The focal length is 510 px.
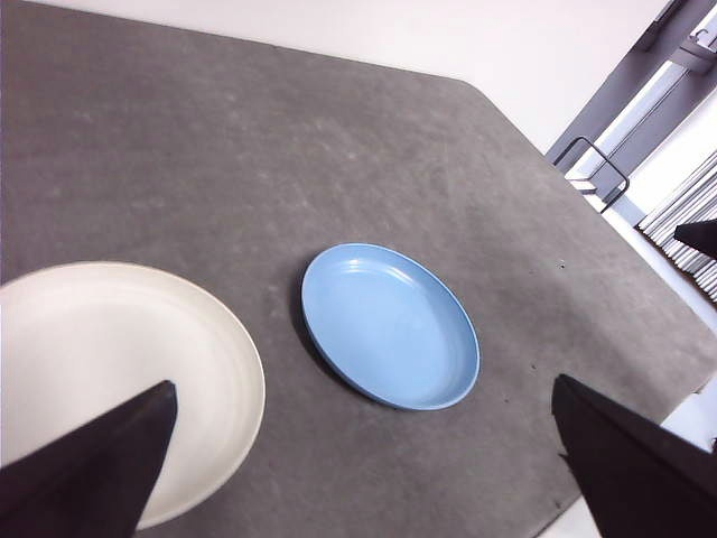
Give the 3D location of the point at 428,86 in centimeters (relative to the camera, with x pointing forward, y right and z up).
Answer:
(106.1, 12.8, 38.0)

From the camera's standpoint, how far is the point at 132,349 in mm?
389

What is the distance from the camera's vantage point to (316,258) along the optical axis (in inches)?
19.97

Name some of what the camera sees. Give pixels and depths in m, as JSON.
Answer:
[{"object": "white plate", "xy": [113, 371], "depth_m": 0.371}, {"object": "blue plate", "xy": [389, 325], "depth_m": 0.528}]

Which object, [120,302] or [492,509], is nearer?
[120,302]

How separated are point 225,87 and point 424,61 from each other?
52.5 cm

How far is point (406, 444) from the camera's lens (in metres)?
0.45

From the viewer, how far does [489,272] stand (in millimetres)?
696

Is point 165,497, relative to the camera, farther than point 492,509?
No

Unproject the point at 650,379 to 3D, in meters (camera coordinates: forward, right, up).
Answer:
(0.706, 0.391, -0.152)

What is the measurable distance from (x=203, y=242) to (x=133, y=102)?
217 mm

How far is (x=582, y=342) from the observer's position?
688 millimetres

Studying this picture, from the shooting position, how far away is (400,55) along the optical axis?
3.363 feet

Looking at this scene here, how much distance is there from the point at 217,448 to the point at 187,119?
410 millimetres

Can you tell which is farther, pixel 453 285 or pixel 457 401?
pixel 453 285

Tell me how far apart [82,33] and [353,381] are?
545mm

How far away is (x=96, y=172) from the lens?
488mm

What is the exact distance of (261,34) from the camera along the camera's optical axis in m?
0.82
